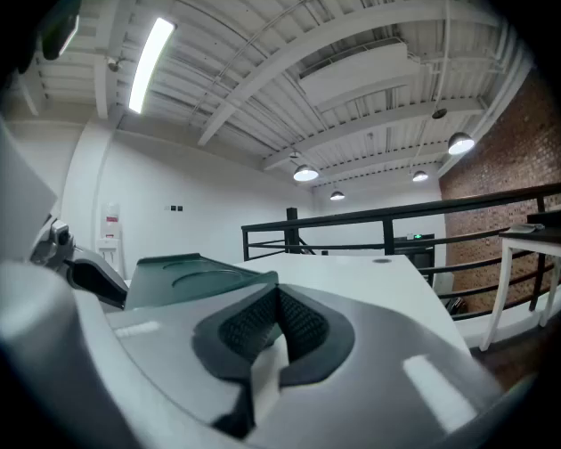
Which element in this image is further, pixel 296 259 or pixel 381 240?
pixel 381 240

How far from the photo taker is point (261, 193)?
3362mm

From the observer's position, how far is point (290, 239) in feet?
7.45

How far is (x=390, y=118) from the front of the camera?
154.4 centimetres

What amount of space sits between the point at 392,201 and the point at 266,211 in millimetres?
4032

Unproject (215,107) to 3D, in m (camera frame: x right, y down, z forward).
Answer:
(-1.107, -1.960, 1.677)

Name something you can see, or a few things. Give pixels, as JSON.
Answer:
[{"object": "box", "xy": [189, 279]}]

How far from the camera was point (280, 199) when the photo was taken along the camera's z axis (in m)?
3.89

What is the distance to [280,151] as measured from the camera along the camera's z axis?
309.0cm

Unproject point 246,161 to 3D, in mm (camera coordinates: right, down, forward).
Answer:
(-845, -1541, 3058)

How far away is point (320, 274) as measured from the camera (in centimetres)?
40.1

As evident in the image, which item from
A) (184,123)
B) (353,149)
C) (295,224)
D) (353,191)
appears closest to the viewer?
(295,224)

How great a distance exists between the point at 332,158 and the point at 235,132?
258.4cm

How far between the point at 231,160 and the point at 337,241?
394.2 cm

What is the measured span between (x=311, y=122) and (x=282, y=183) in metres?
2.02

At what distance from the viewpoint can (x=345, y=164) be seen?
3579 millimetres

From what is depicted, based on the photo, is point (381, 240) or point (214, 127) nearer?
point (214, 127)

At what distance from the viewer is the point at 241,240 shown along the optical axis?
289.0 centimetres
